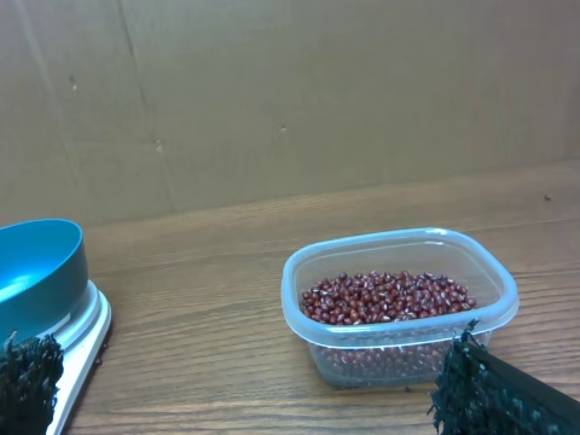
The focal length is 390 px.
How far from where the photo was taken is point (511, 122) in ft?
1.988

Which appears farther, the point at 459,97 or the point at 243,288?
the point at 459,97

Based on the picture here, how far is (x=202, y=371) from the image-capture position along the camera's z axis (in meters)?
0.327

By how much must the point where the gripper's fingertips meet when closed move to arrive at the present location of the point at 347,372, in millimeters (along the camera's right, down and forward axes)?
(49, 76, 190)

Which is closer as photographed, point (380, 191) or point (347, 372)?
point (347, 372)

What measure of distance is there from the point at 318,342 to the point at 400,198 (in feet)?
1.204

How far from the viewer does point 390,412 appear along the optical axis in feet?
0.915

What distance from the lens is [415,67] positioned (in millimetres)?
558

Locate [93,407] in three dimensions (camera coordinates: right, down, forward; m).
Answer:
(-0.159, 0.155, 0.304)

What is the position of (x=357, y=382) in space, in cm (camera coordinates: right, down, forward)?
(4.8, 12.0, 29.2)

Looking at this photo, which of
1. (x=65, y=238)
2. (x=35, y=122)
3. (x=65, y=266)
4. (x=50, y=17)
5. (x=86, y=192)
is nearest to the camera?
(x=65, y=266)

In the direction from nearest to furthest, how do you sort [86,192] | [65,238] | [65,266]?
[65,266] → [65,238] → [86,192]

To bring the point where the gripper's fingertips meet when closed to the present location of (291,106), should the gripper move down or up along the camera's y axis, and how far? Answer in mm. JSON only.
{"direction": "up", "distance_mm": 194}

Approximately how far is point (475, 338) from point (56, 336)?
32.7cm

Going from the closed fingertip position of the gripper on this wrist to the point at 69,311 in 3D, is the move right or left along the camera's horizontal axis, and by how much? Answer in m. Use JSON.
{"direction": "left", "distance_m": 0.187}

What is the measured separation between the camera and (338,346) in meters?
0.255

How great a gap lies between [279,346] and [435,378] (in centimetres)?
12.6

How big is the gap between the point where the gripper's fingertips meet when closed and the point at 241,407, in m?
0.228

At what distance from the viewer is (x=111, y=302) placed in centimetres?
42.7

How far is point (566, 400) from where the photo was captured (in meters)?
0.070

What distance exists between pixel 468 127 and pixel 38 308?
1.947 feet

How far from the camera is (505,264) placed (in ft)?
1.366

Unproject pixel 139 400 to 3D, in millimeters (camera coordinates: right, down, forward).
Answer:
(-122, 148, 306)

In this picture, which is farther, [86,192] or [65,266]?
[86,192]

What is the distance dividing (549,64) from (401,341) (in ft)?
1.694

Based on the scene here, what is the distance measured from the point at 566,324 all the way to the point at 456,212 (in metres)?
0.210

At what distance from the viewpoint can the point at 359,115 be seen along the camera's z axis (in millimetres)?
584
